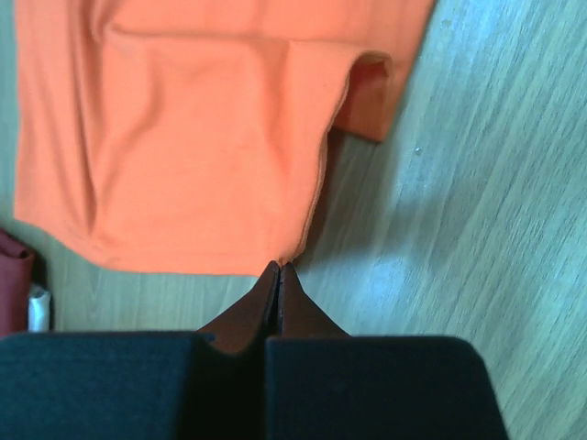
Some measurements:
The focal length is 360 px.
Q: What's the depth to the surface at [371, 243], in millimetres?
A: I'd estimate 203 mm.
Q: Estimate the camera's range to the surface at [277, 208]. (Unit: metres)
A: Maybe 0.221 m.
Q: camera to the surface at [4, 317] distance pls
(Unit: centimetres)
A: It's roughly 36.7 cm from the lens.
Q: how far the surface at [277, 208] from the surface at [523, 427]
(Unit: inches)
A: About 6.9 in apart.
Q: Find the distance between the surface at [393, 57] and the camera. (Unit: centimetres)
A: It's about 17.5 cm away.
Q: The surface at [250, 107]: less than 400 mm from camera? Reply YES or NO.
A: YES
